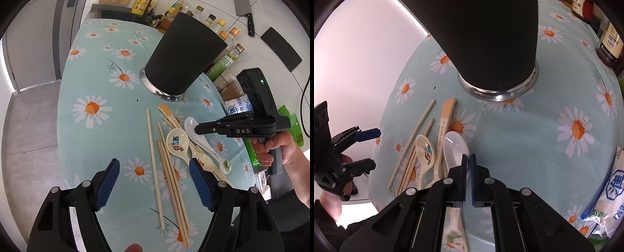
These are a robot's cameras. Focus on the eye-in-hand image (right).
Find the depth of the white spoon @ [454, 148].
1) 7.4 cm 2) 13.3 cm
2
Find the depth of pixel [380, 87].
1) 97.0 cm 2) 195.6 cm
1
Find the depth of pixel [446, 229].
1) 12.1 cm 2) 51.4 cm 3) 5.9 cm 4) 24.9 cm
1
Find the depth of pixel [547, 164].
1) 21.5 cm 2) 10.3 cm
2
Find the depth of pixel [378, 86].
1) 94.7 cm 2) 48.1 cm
1
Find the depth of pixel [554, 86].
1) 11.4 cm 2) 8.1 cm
1
